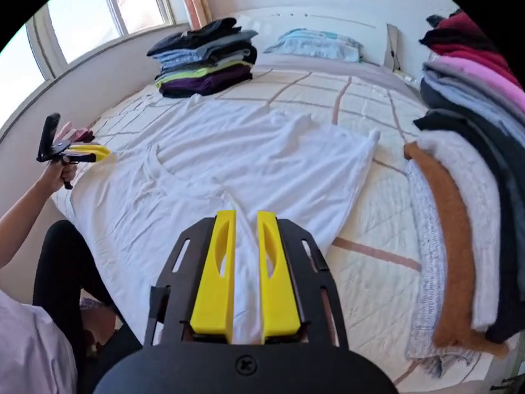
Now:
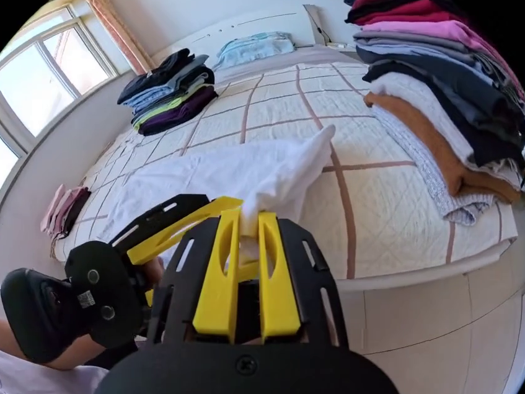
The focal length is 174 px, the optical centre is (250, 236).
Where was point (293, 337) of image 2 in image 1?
on the gripper
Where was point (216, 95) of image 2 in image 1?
[250, 78]
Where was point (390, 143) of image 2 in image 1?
[406, 221]
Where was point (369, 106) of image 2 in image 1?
[407, 158]
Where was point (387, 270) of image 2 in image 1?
hidden
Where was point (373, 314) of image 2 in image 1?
hidden
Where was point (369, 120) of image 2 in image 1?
[397, 176]
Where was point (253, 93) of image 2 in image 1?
[286, 89]
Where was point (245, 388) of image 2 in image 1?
on the gripper
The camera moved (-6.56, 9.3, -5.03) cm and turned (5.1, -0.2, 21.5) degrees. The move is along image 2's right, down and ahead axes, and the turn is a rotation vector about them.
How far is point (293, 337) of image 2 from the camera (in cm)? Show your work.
Match in image 1: it moves with the camera, so can't triangulate
Depth by eye ≈ 6.0 cm
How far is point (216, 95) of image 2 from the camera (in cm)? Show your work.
Match in image 1: (250, 78)
Lens distortion: too large to triangulate
Depth by eye ≈ 60.9 cm
